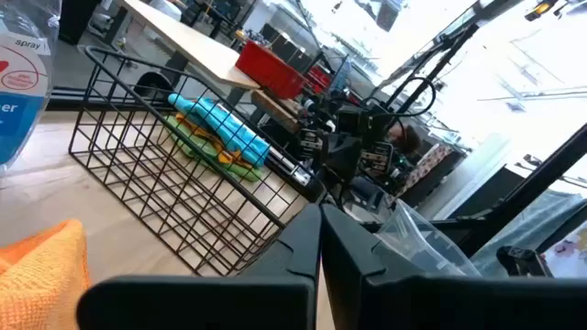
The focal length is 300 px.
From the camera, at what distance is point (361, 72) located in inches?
198.81

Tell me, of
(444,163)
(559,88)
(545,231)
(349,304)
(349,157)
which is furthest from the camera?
(444,163)

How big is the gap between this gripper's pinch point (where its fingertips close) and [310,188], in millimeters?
652

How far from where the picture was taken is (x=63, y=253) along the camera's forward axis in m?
0.143

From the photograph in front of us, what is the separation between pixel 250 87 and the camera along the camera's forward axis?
175.7 cm

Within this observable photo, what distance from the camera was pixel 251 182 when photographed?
2.031ft

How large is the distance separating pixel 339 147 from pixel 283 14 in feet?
17.017

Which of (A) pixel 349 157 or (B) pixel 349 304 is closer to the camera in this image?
(B) pixel 349 304

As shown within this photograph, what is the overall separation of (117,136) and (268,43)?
5.105m

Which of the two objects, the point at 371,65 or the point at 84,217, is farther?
the point at 371,65

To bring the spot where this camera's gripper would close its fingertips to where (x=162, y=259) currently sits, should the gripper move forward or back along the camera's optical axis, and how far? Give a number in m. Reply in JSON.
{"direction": "forward", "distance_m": 0.199}

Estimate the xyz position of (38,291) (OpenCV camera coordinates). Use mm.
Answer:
(-105, 51, 120)

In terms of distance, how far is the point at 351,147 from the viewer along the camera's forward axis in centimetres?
54.5

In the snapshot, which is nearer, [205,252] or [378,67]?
[205,252]

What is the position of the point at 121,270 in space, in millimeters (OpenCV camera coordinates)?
(-159, 94, 269)

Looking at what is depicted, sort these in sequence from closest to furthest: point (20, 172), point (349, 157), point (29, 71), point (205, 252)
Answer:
point (29, 71), point (20, 172), point (205, 252), point (349, 157)

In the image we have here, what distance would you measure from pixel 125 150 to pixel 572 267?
113.83 inches

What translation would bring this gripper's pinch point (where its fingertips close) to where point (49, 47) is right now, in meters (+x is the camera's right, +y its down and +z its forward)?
(-0.194, -0.109, 0.110)

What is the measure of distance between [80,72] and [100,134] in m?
2.572

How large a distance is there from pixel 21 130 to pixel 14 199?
0.062m

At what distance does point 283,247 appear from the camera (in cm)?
7.1

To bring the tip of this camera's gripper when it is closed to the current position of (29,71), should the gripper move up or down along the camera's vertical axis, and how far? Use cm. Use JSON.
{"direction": "up", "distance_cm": 9.0}

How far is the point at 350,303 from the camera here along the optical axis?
0.069m

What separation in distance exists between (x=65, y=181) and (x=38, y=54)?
145 millimetres

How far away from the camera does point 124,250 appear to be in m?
0.288

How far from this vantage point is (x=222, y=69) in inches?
62.72

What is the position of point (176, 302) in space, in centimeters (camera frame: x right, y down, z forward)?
(-1.4, 1.6, 3.5)
